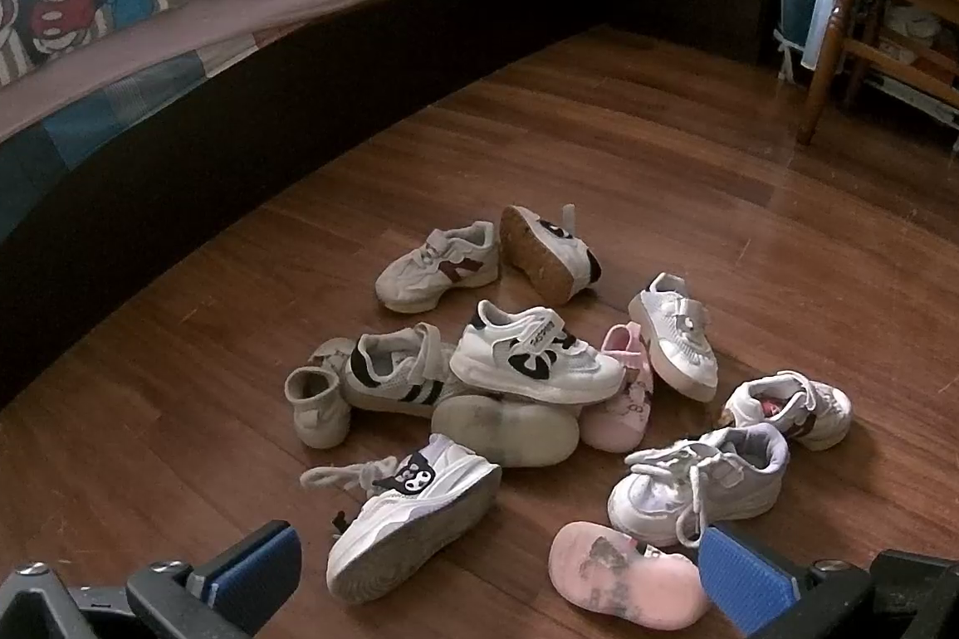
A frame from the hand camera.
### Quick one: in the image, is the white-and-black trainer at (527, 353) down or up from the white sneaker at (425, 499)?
up

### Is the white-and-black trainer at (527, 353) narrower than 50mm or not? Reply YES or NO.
NO.

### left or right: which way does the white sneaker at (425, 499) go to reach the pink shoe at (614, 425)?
right

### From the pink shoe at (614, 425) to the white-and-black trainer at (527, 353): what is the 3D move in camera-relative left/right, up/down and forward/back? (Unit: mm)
left 83, up 66 and back 31

